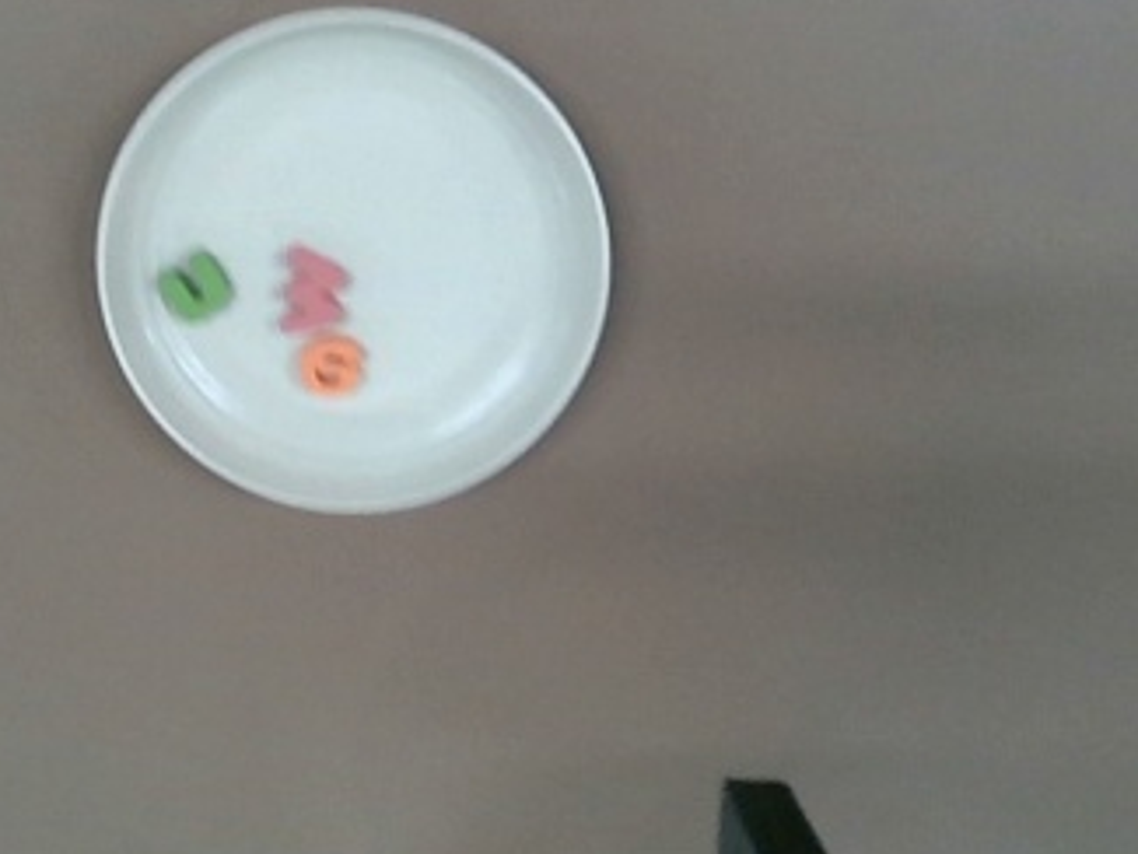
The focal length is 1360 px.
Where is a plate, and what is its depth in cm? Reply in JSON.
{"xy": [355, 222], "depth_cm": 54.1}
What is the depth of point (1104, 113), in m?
0.543
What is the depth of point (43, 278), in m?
0.549
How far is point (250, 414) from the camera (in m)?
0.558
